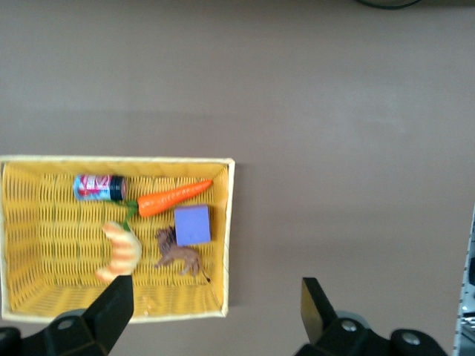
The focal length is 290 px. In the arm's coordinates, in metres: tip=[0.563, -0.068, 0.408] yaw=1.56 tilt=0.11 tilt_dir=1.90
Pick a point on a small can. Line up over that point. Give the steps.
Small can: at (90, 187)
Spot straight below the gripper: (210, 194)
Gap right in the image ≈ -0.205 m
Gap up in the image ≈ 0.024 m
Image right, in the arm's axes = (cos(yaw), sin(yaw)) = (cos(1.56), sin(1.56)) = (0.011, 1.000)
Image up, in the arm's axes = (-sin(yaw), cos(yaw)) = (-1.000, 0.011)
Move = gap right × image right + gap up × image up = -0.205 × (0.011, 1.000) + 0.024 × (-1.000, 0.011) = (-0.026, -0.205) m
Target = tip + move = (0.563, -0.068) + (-0.026, -0.205) = (0.537, -0.273) m
Distance to move = √((-0.026)² + (-0.205)²) = 0.207 m
Lined up before the move (within 0.02 m)? 0.207 ≥ 0.02, so no
